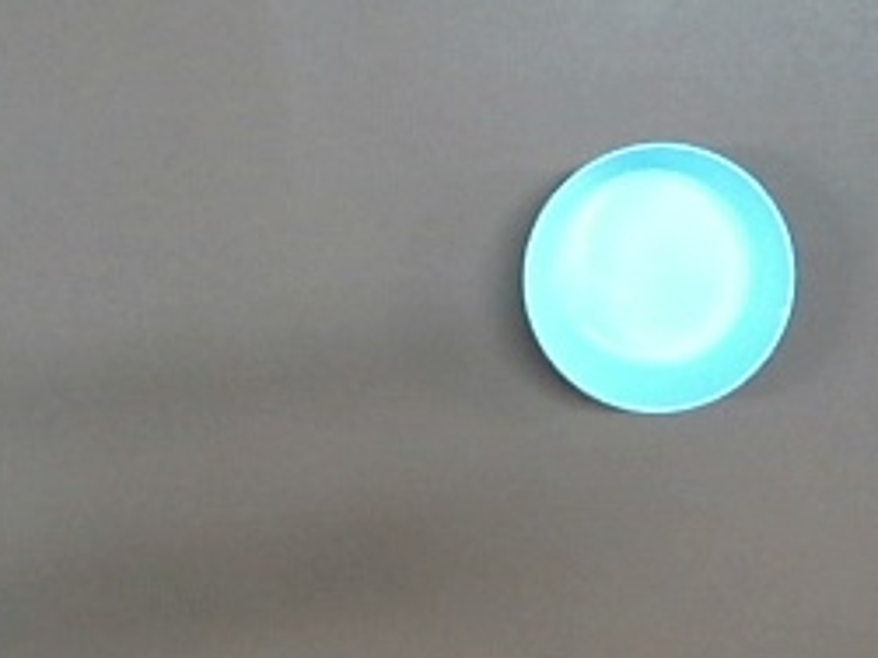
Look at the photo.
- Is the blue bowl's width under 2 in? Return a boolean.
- False
